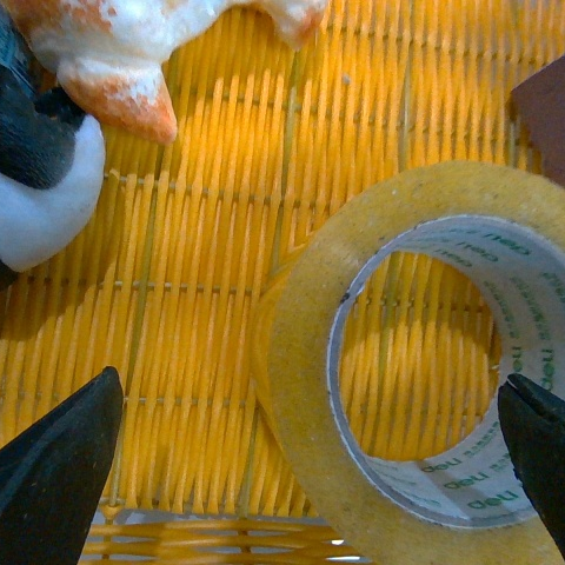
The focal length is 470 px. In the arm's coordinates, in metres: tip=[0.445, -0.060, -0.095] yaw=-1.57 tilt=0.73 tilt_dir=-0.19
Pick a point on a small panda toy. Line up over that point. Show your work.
Small panda toy: pixel (12, 206)
Spot straight below the gripper: (287, 386)
Error right in the picture ≈ -0.073 m
Error up in the picture ≈ 0.045 m
Picture right, in the arm's axes = (cos(yaw), sin(yaw)) = (cos(-1.57), sin(-1.57)) = (0.001, -1.000)
Picture up, in the arm's axes = (-sin(yaw), cos(yaw)) = (1.000, 0.001)
Move = error right × picture right + error up × picture up = -0.073 × (0.001, -1.000) + 0.045 × (1.000, 0.001) = (0.045, 0.073) m
New position = tip + move = (0.445, -0.060) + (0.045, 0.073) = (0.490, 0.013) m
Length of the move = √(0.045² + 0.073²) = 0.086 m
Already lined up (within 0.02 m)? 0.086 ≥ 0.02, so no
